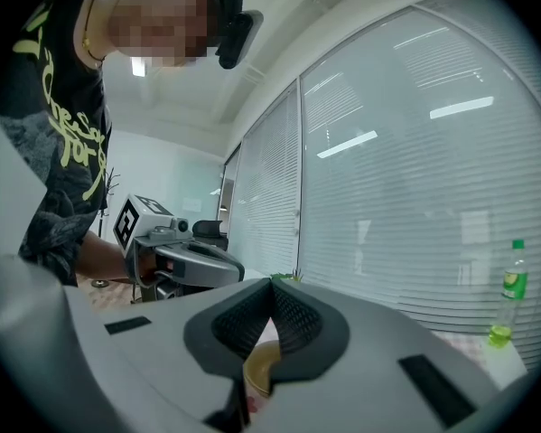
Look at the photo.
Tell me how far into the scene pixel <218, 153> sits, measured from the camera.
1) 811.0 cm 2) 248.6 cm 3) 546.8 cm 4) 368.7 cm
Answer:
2
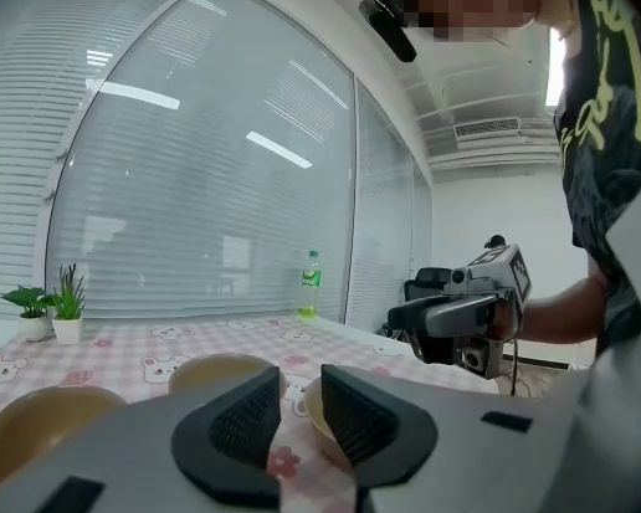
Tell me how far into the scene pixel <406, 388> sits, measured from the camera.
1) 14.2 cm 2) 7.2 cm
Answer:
2
